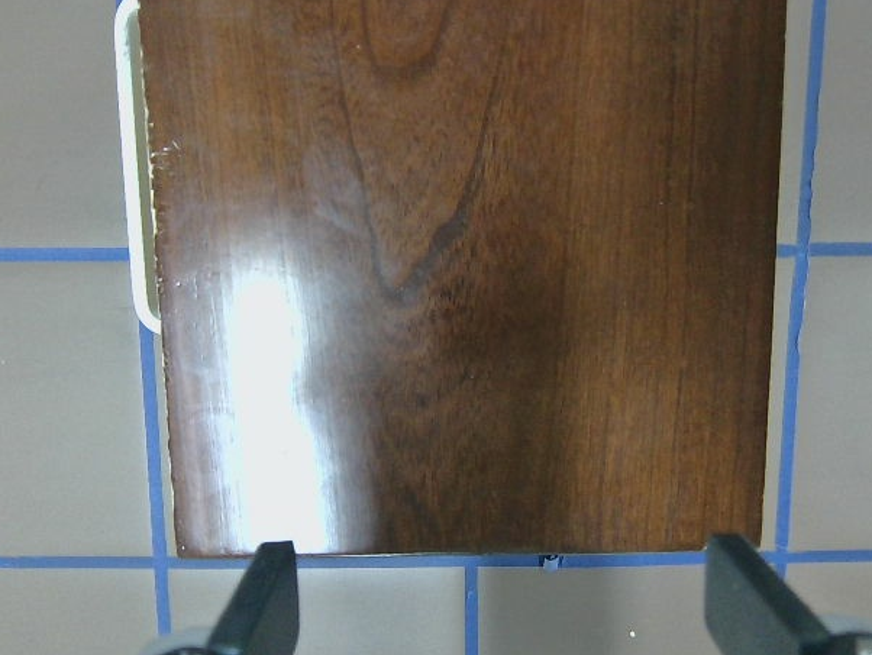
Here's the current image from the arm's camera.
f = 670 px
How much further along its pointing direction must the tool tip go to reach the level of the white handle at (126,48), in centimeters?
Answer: The white handle at (126,48) is 17.7 cm ahead.
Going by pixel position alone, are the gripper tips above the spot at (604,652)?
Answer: Yes.
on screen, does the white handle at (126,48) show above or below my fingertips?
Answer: In the shot, the white handle at (126,48) is above the fingertips.
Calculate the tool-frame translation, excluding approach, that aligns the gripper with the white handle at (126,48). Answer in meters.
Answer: Move the gripper 0.165 m to the left and 0.164 m up.
